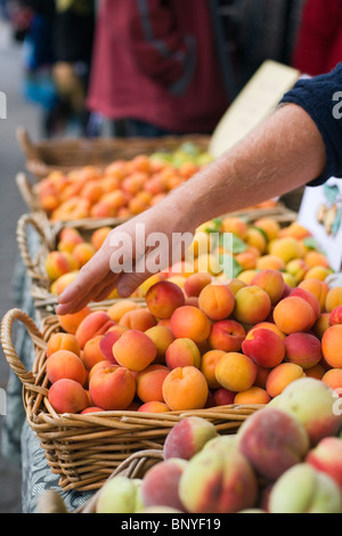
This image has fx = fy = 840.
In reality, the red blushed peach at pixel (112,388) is 0.05 metres wide.
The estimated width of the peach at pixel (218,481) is 0.07 metres.
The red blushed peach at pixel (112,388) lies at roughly 0.96 metres from the camera.
